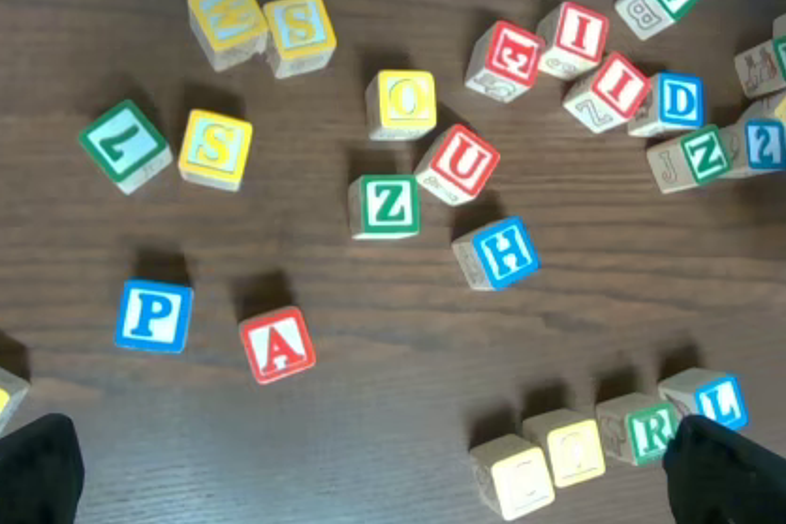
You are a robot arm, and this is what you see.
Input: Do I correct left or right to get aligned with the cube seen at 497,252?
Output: To center on the cube seen at 497,252, the arm must translate right.
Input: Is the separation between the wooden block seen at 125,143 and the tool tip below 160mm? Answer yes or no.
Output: no
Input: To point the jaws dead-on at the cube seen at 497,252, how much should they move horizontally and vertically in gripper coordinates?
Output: The in-plane displacement from the gripper axis to the cube seen at 497,252 amounts to 67mm right and 77mm down.
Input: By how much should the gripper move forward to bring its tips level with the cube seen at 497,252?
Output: The forward distance from the fingertips along the gripper's pointing direction to the cube seen at 497,252 is 213mm.
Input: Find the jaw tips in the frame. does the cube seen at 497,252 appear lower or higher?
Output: In the frame, the cube seen at 497,252 appears higher than the jaw tips.
